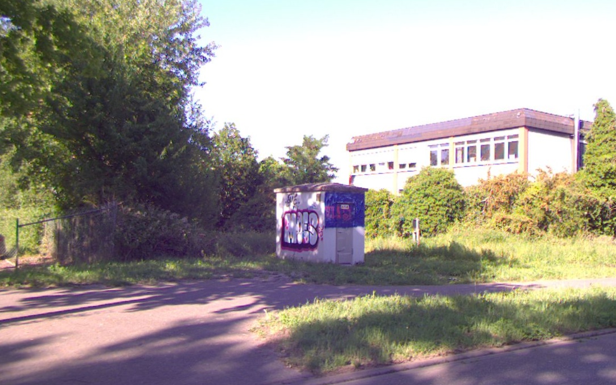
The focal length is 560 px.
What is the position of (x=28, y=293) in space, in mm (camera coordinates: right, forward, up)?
(-4793, 9478, -1657)

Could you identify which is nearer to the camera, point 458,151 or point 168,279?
point 168,279

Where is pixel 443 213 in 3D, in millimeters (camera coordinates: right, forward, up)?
(7618, 31716, -1158)

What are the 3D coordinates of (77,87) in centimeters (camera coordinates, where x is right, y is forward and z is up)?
(-780, 1889, 340)

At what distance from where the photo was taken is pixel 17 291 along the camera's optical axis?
31.6 feet

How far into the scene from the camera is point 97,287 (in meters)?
10.1

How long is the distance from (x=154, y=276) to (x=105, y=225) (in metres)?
7.63

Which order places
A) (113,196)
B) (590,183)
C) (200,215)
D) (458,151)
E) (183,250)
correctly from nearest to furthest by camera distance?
(113,196), (183,250), (200,215), (590,183), (458,151)

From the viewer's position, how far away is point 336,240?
1784 cm

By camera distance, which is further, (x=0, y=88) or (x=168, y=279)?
(x=168, y=279)

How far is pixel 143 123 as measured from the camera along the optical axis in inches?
787

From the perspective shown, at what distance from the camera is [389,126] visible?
161ft

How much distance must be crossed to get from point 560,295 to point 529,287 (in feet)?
2.71

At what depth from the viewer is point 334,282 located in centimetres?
1169

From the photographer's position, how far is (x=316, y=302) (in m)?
8.63

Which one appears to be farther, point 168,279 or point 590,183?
point 590,183

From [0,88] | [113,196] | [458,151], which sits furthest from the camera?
[458,151]

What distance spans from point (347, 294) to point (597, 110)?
2722 cm

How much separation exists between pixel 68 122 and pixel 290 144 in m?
28.8

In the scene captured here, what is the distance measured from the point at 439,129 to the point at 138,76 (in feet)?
87.5

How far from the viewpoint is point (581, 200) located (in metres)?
30.6

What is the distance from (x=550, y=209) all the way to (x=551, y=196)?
846mm

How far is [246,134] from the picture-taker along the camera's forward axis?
58.9 m
